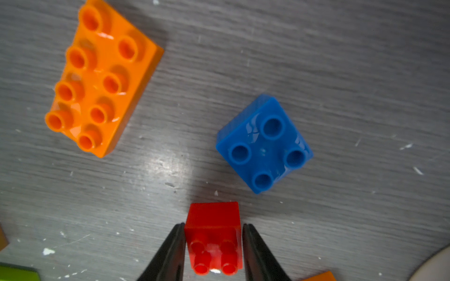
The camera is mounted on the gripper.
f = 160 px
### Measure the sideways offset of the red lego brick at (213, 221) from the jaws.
Left: 0.4 cm

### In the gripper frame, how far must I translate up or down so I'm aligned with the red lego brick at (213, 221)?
Up: 1.1 cm

